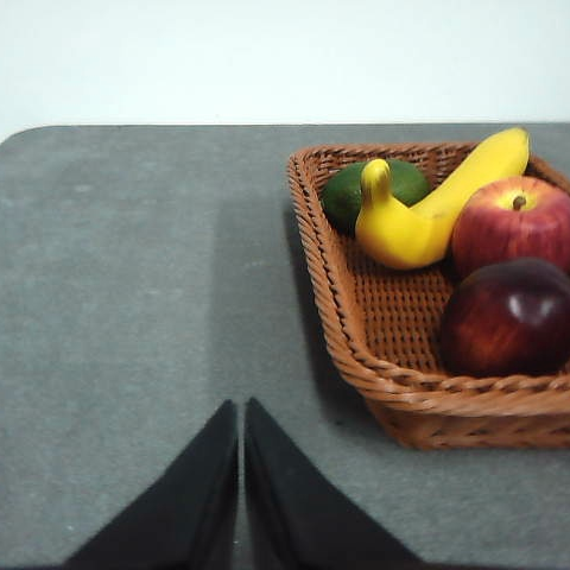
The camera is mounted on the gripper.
Measured sideways from the fingers, the position of the red apple is 15.5 cm to the right.
The side offset from the fingertips to the plum works out to 12.3 cm to the right.
Straight-line range from the fingertips to the green fruit: 30.1 cm.
The distance separating the banana from the fingertips is 29.4 cm.
Measured along the approach axis, the fingertips are short of the red apple by 19.6 cm.
Ignoring sideways offset, the plum is ahead of the fingertips along the approach axis by 12.3 cm.
